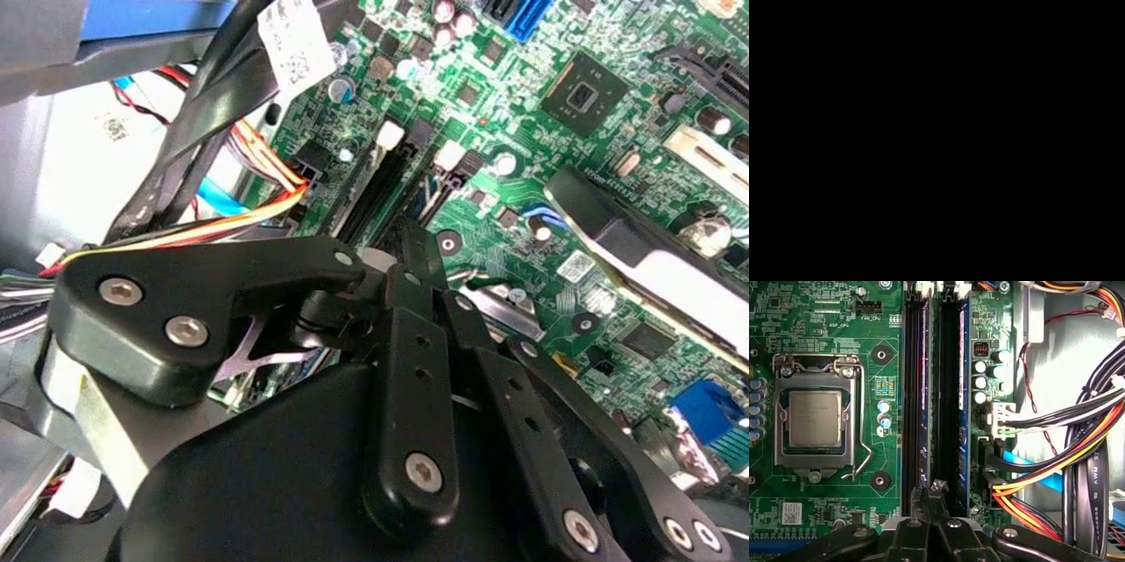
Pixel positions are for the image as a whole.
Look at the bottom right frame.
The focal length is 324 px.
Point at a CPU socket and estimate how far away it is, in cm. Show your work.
Location: (814, 424)
Opposite edges: (818, 355), (818, 471)
Span in pixels = 471 − 355 = 116 px
Physical span ≈ 6.7 cm
Depth = focal length × physical span / span in pixels = 324 × 6.7 / 116 = 18.7 cm
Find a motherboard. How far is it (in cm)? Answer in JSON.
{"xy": [771, 299], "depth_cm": 19.0}
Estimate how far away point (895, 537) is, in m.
0.10
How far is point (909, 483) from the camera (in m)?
0.19
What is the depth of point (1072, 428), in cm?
15.6
